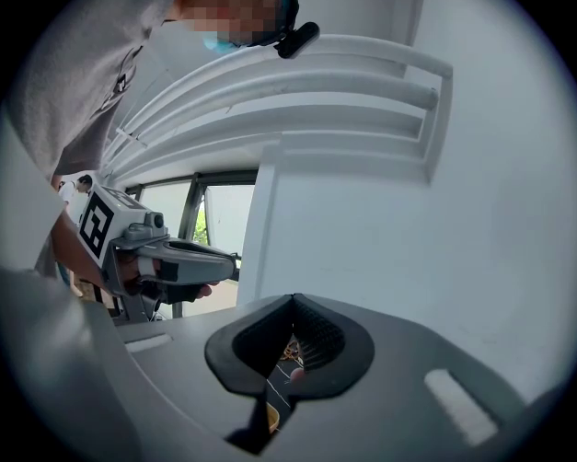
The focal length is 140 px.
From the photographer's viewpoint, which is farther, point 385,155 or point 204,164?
point 204,164

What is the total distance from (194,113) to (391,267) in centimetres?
151.1

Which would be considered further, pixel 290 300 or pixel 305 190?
pixel 305 190

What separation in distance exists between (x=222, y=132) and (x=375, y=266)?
1.344m

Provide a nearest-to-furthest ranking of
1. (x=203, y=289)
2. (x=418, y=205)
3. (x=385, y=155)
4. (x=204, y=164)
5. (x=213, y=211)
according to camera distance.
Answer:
(x=203, y=289)
(x=418, y=205)
(x=385, y=155)
(x=204, y=164)
(x=213, y=211)

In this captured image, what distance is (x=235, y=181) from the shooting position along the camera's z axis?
1.160 metres

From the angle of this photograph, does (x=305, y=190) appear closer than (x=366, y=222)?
No

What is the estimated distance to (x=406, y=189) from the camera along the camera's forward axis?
61.0 centimetres

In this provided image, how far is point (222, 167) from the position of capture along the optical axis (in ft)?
3.613

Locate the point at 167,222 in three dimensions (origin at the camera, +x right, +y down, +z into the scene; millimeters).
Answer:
(-1395, -95, 1307)

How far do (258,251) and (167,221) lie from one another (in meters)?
1.387

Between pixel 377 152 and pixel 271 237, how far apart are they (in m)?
0.809

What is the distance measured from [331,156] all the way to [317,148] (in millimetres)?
109

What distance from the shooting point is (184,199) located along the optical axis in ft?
4.169

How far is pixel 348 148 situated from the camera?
2.350 feet

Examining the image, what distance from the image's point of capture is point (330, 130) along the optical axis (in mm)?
753

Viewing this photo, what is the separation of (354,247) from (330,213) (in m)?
0.213

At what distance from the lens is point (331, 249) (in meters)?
0.677

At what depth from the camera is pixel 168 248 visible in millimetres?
143

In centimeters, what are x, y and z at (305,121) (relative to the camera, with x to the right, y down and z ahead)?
(10.1, -69.5, 74.2)

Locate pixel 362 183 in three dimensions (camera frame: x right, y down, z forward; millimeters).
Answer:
(401, -259, 677)

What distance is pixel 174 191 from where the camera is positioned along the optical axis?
4.414ft

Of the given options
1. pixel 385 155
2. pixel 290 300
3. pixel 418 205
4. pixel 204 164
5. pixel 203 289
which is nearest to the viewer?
pixel 290 300
